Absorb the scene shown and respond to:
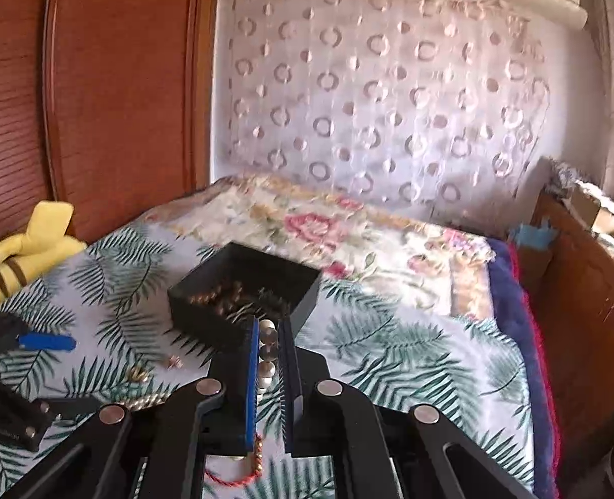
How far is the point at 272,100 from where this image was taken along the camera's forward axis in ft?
6.74

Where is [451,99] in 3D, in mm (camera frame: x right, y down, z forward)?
(946, -937, 1671)

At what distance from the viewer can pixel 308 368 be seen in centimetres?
9.2

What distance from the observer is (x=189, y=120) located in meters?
1.28

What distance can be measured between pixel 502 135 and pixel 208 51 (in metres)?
2.12

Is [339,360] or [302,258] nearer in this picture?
[339,360]

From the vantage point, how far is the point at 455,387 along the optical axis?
29.5cm

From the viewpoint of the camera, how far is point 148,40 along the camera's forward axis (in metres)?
0.88

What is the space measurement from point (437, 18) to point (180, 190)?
1.89 metres

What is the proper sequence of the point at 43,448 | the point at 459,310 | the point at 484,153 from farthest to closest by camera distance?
1. the point at 484,153
2. the point at 459,310
3. the point at 43,448

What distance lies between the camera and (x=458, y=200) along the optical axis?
6.312ft

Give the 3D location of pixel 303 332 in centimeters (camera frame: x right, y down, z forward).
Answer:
(-0.3, 9.5, 35.2)

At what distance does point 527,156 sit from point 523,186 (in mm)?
207

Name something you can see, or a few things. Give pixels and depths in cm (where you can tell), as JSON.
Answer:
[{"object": "floral bedspread", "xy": [328, 236], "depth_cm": 118.5}, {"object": "yellow plush toy", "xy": [33, 242], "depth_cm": 50.3}, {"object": "pearl necklace", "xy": [266, 357]}]

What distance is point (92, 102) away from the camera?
770 millimetres

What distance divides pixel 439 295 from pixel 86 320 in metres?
0.94

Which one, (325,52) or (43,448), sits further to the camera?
(325,52)

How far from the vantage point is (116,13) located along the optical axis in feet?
2.26
